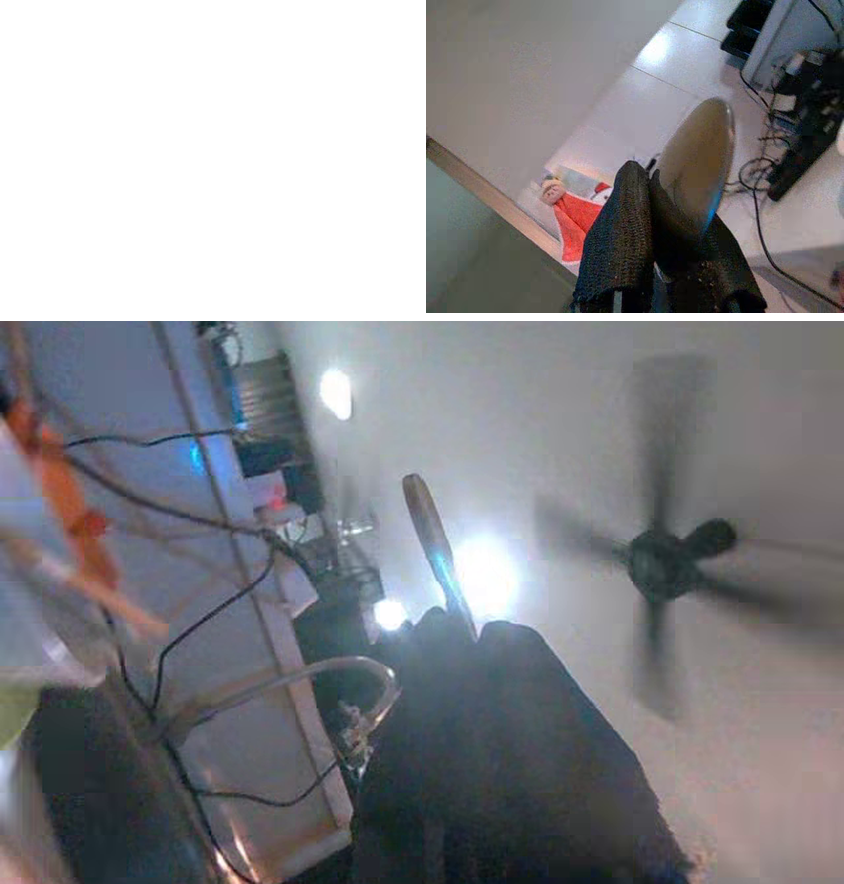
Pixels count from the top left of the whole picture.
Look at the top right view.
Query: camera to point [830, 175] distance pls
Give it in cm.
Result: 44.3 cm
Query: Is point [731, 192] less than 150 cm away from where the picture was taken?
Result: Yes
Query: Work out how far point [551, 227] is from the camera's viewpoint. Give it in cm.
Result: 78.3 cm
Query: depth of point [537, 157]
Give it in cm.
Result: 88.3 cm
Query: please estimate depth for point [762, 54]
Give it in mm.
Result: 768 mm
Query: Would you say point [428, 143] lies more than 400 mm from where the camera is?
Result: Yes
